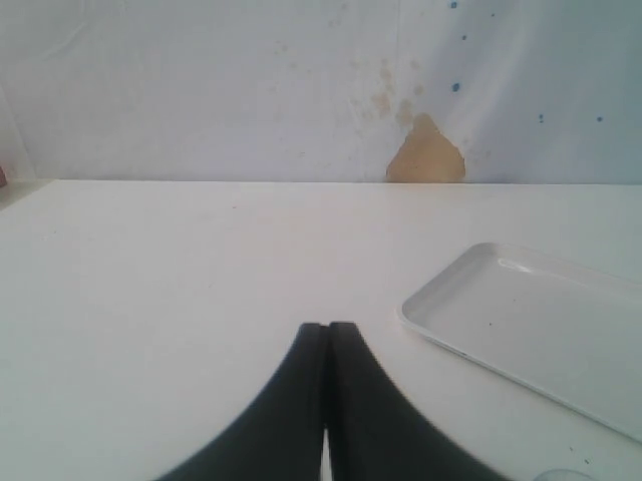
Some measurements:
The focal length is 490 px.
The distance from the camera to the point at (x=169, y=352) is 16.4 inches.
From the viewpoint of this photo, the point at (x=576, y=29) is 23.0 inches away.
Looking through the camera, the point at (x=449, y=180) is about 27.8 inches away.
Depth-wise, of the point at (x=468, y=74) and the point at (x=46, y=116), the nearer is the point at (x=468, y=74).
